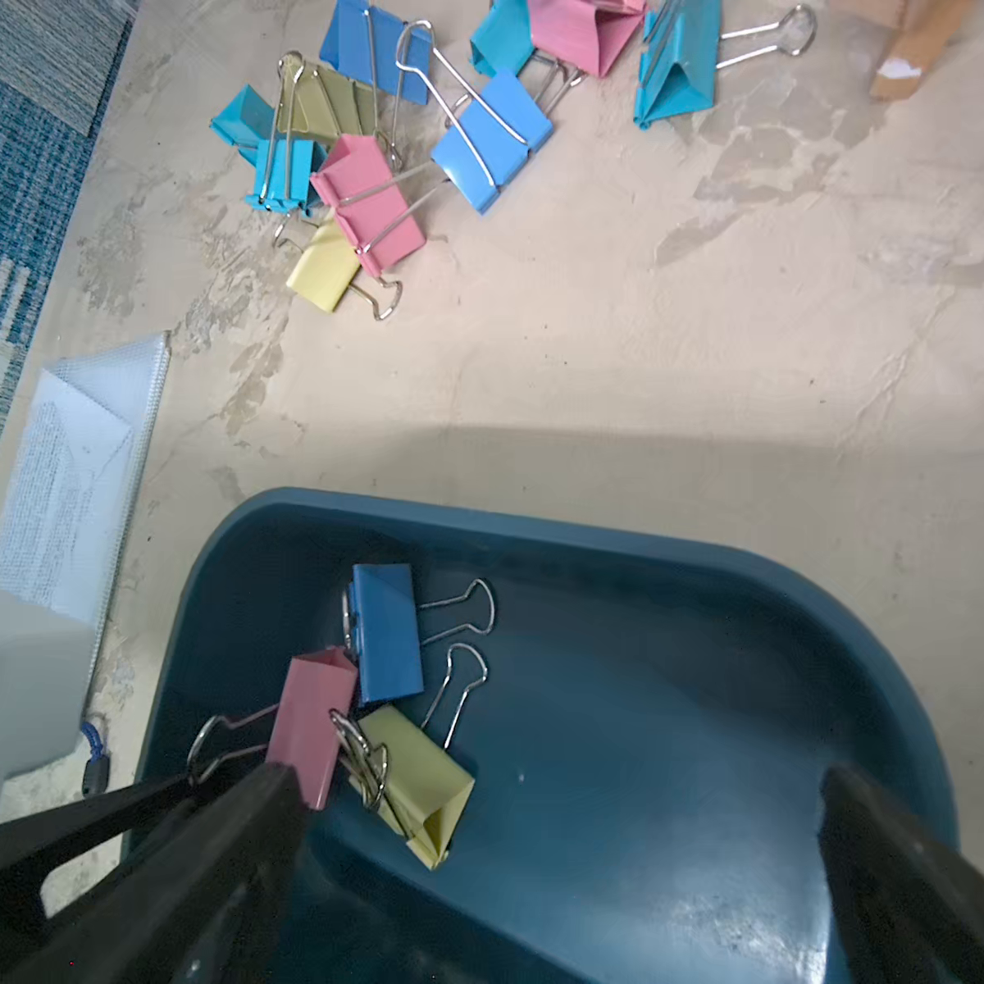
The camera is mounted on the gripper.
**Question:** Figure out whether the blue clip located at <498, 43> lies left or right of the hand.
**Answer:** left

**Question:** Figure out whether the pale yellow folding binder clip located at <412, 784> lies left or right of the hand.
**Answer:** left

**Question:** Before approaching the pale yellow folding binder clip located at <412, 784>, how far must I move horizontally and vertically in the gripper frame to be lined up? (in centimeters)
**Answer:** left 5.5, down 9.6

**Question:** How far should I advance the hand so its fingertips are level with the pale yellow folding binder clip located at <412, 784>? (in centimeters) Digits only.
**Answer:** 7.5

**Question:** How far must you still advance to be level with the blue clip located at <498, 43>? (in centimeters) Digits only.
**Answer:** 27.4

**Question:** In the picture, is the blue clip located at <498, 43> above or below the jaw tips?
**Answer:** above

